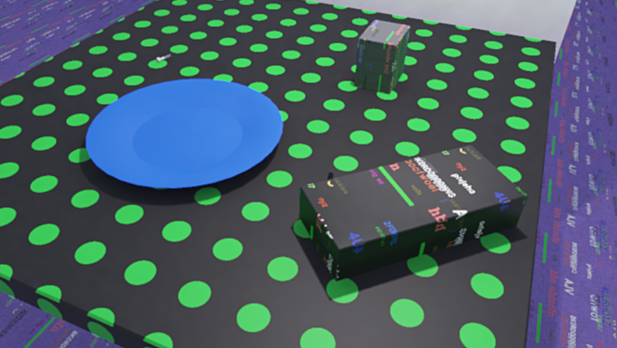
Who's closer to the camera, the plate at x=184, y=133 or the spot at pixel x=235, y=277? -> the spot at pixel x=235, y=277
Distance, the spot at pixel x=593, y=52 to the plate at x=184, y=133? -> 221.0cm
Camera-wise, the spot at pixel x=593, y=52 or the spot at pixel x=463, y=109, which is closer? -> the spot at pixel x=463, y=109
